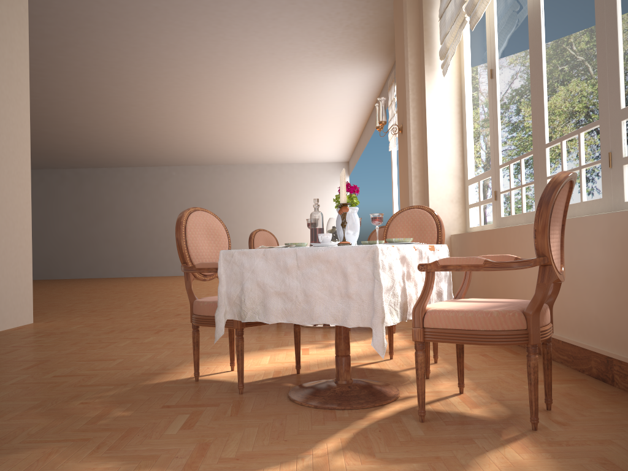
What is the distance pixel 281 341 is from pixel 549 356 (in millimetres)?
2286

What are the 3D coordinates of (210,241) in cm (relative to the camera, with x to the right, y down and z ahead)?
(-57, 0, 302)

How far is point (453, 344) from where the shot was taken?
373 cm

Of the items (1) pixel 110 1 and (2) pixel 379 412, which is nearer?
(2) pixel 379 412

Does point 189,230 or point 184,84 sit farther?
point 184,84

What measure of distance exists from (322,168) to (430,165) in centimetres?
1479

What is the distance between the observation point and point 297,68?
385 inches

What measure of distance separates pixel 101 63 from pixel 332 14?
4.23m

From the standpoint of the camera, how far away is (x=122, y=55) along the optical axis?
8.94 meters

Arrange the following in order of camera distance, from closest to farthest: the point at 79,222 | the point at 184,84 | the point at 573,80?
the point at 573,80 < the point at 184,84 < the point at 79,222

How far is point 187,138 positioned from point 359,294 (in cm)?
1410

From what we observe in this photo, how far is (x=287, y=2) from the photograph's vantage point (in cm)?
723

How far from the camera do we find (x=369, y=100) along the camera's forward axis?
39.2 feet

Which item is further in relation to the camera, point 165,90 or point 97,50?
point 165,90

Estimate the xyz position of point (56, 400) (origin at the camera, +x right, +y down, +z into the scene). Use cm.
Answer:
(-120, 74, 253)

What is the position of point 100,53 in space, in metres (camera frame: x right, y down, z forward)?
(-3.46, -3.06, 8.83)

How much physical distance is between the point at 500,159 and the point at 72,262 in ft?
60.7

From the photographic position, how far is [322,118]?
13.4 metres

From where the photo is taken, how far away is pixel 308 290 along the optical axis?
214 cm

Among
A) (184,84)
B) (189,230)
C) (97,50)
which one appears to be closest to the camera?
(189,230)

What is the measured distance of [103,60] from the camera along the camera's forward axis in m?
9.13

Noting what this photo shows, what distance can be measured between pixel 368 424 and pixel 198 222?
58.0 inches

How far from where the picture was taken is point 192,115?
42.1 feet
